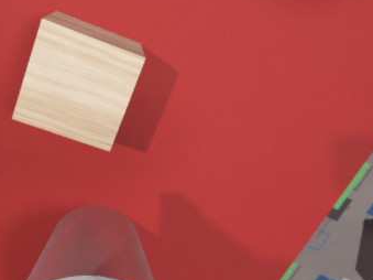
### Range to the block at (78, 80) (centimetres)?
Approximately 22 centimetres.

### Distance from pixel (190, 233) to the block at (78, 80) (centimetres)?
Best guess: 15 centimetres.

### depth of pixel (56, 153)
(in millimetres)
That's 282 millimetres.

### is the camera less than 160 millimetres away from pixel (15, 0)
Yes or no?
No.

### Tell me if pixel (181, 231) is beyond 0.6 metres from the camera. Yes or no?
No.

